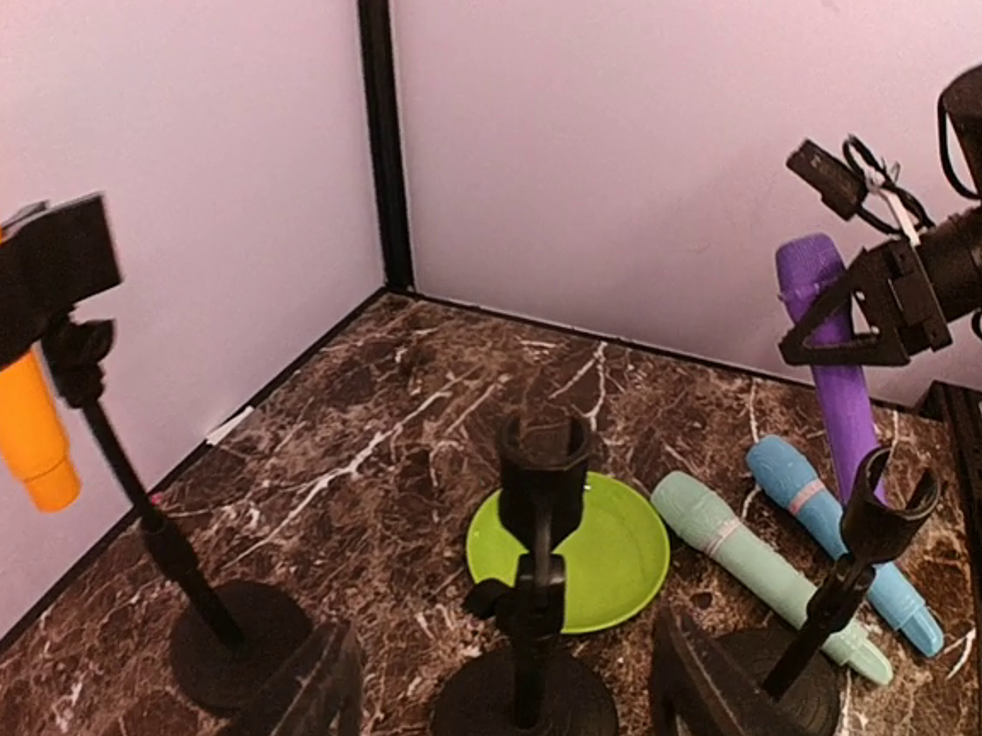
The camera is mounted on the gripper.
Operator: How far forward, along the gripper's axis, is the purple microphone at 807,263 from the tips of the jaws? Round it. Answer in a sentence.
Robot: Along where the gripper points, the separation between its tips and the purple microphone at 807,263 is 25 centimeters.
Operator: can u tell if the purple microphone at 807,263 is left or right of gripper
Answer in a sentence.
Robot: To grasp the purple microphone at 807,263, the jaws have to slide right.
